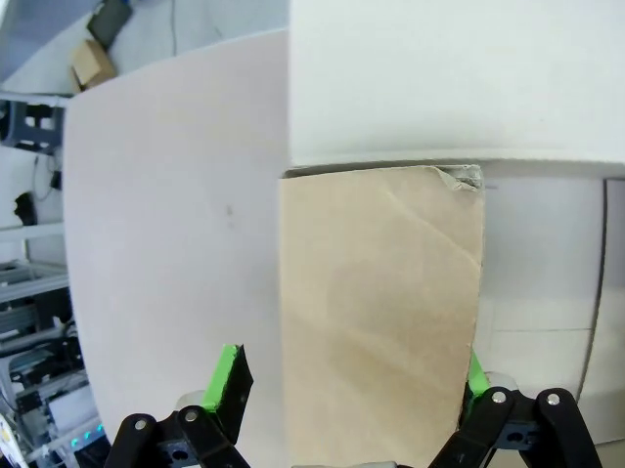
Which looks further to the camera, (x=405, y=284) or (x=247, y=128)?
(x=247, y=128)

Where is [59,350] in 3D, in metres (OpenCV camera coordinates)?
(-1.379, 0.627, 1.506)

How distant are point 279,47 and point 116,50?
66.04 inches

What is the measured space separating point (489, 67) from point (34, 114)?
7.301ft

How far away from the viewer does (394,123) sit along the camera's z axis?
173 mm

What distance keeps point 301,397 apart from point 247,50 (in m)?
0.297

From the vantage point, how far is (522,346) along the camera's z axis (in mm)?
245

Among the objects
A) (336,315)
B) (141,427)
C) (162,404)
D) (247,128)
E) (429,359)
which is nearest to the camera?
(141,427)

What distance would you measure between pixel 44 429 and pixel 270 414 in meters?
1.951

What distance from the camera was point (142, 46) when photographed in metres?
1.367

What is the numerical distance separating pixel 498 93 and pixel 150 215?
35.1cm

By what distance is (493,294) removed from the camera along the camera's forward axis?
251mm

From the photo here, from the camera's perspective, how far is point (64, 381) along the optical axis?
4.623 feet

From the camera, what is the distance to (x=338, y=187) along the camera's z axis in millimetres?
168

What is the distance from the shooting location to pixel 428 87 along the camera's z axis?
0.543 feet

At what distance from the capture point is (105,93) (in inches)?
14.83

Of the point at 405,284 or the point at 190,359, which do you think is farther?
the point at 190,359

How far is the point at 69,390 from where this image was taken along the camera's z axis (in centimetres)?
152.3

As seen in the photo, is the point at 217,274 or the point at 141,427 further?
the point at 217,274

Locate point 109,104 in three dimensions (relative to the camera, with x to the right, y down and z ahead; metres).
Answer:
(-0.256, -0.165, 0.375)

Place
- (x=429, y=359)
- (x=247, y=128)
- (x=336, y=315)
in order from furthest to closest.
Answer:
(x=247, y=128), (x=336, y=315), (x=429, y=359)

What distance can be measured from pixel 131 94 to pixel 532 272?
449 mm

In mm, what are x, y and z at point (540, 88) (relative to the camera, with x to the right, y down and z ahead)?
(116, -75, 144)
